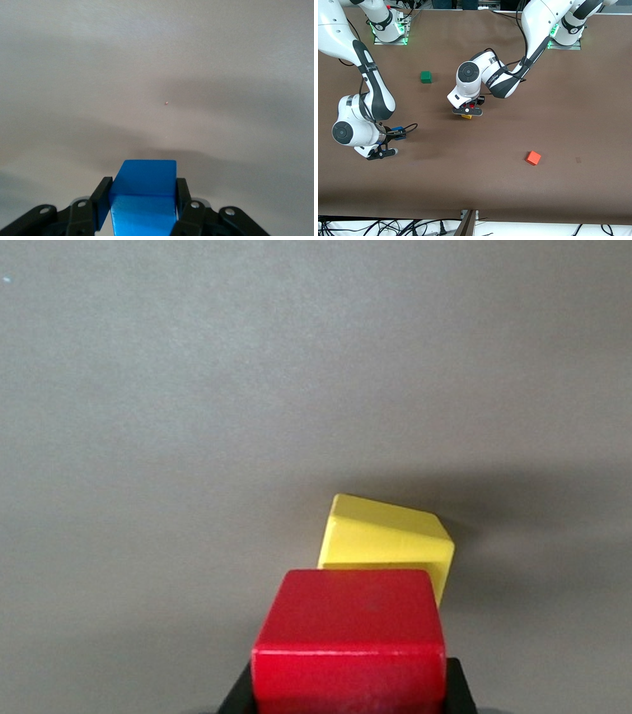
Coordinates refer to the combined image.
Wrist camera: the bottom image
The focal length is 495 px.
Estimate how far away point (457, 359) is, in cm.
21.8
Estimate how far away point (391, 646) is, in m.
0.127
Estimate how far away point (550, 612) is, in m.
0.246
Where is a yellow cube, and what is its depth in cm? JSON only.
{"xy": [387, 542], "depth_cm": 18.1}
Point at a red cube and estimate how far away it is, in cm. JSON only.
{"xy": [348, 676], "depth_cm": 12.7}
